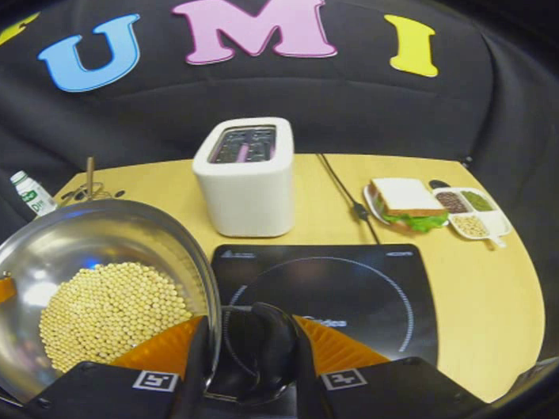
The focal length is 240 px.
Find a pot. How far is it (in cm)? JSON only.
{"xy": [78, 239], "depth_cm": 21.0}
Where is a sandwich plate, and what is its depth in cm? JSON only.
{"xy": [407, 201], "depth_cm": 30.2}
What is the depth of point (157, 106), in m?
0.536
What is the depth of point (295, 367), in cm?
9.8
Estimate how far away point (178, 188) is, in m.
0.484
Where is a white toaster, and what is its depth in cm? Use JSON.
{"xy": [245, 175], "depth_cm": 26.0}
